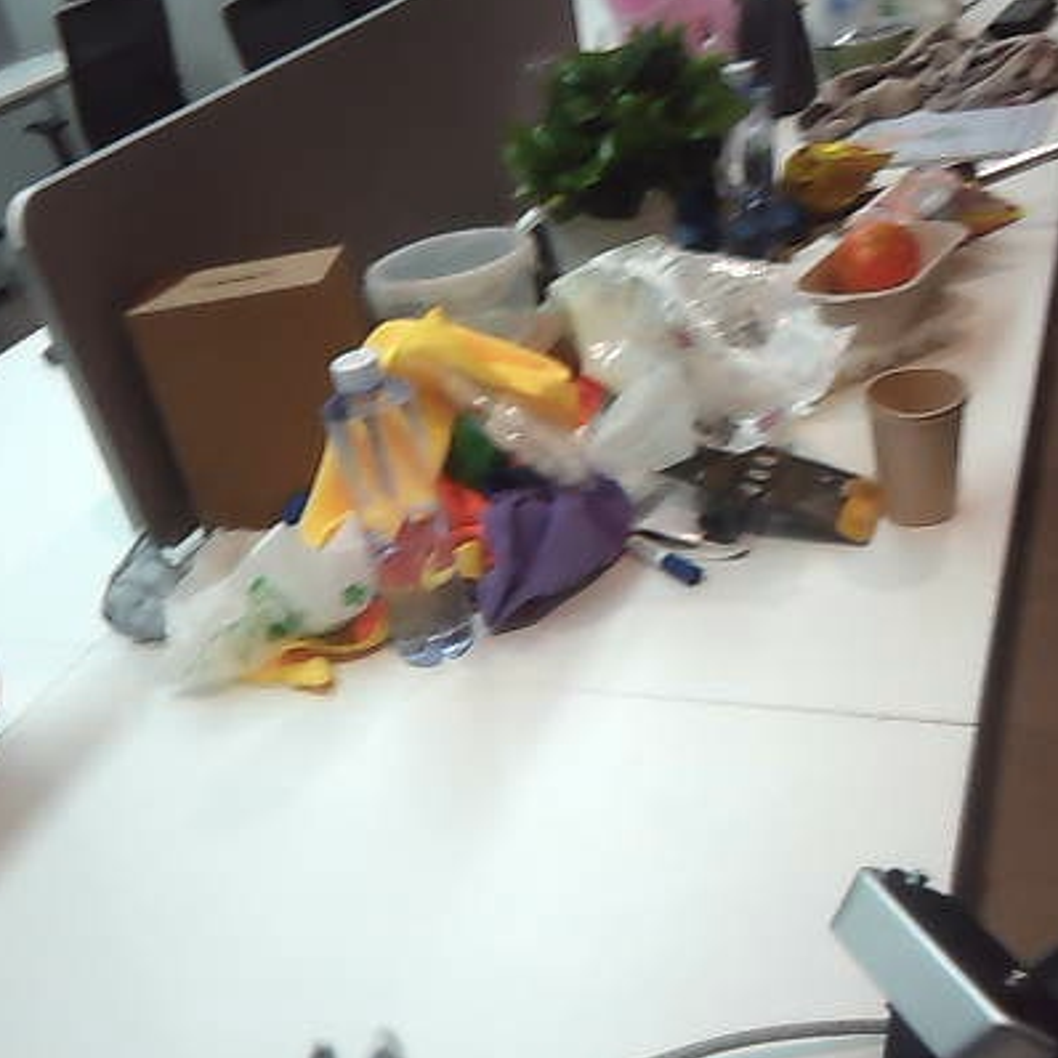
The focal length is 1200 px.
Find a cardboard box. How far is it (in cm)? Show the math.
Location: (243, 378)
Edge pixels: (230, 264), (294, 487)
Apparent size = sqrt((294 - 230)**2 + (487 - 264)**2) = 232 px
Actual size ~ 19.0 cm
Depth = focal length * actual size / apparent size = 1200 * 19.0 / 232 = 98.3 cm
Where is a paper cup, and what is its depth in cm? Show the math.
Location: (918, 439)
Edge pixels: (917, 368), (917, 527)
Apparent size = 527 - 368 = 159 px
Actual size ~ 12.0 cm
Depth = focal length * actual size / apparent size = 1200 * 12.0 / 159 = 90.6 cm
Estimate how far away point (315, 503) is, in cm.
91.8
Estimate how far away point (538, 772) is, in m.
0.784
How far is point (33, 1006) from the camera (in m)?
0.715
